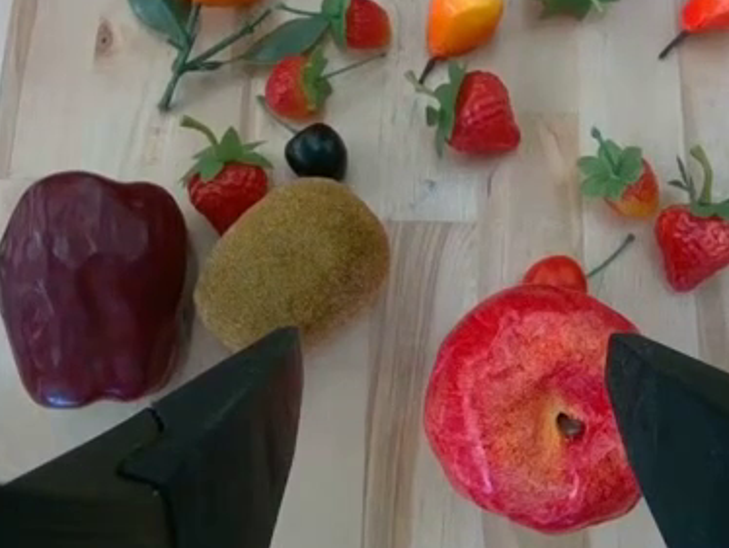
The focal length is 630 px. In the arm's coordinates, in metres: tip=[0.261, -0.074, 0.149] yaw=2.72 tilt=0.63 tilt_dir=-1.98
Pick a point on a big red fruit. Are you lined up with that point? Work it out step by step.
Big red fruit: pixel (529, 406)
Going straight down, the gripper lands at: (438, 387)
Gap right in the image ≈ 0.026 m
Gap up in the image ≈ -0.007 m
Image right, in the arm's axes = (cos(yaw), sin(yaw)) = (cos(2.72), sin(2.72)) = (-0.912, 0.409)
Image up, in the arm's axes = (-sin(yaw), cos(yaw)) = (-0.409, -0.912)
Move = gap right * image right + gap up * image up = 0.026 * (-0.912, 0.409) + (-0.007) * (-0.409, -0.912) = (-0.021, 0.017) m
Target = tip + move = (0.261, -0.074) + (-0.021, 0.017) = (0.240, -0.057) m
Length of the move = sqrt((-0.021)^2 + 0.017^2) = 0.027 m
Lined up (within 0.02 m)? 0.027 >= 0.02, so no
